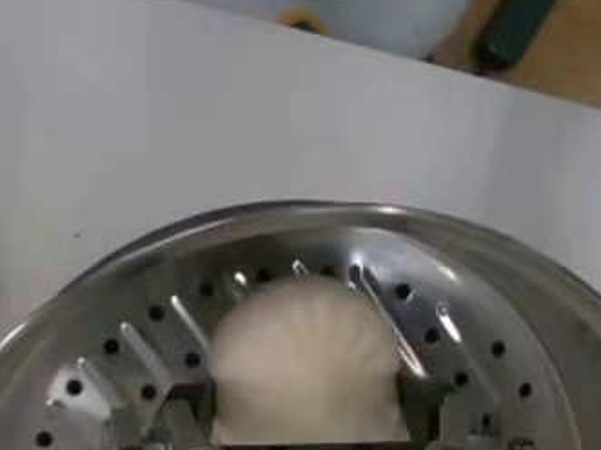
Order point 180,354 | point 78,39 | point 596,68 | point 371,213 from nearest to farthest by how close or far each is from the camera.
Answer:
point 371,213 → point 180,354 → point 78,39 → point 596,68

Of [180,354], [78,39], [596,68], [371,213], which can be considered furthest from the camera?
[596,68]

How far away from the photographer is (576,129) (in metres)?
0.44

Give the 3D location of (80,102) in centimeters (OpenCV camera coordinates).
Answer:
(-13.9, -7.7, 38.0)

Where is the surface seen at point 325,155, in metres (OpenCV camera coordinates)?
(0.017, -0.046, 0.408)

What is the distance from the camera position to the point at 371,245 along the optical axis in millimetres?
260

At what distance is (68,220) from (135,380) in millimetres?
169

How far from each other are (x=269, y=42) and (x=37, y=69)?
147 mm

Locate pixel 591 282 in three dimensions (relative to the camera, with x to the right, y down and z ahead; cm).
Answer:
(21.7, 4.3, 44.6)

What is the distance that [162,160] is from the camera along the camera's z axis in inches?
15.33

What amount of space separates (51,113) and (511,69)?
3.657 ft

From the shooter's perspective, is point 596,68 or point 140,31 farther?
point 596,68

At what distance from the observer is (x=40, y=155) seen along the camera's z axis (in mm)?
376

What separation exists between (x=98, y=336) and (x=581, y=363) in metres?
0.21

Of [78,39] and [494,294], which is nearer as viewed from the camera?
[494,294]

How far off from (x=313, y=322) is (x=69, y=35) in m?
0.26

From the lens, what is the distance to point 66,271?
38.1 centimetres

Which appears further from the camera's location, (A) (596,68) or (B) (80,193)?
(A) (596,68)

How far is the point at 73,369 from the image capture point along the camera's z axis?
0.24 metres

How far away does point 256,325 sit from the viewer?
24.0 cm

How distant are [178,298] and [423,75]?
25.3 centimetres

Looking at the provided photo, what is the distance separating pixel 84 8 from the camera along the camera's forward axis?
37.8 centimetres

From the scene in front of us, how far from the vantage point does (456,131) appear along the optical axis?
42.3cm
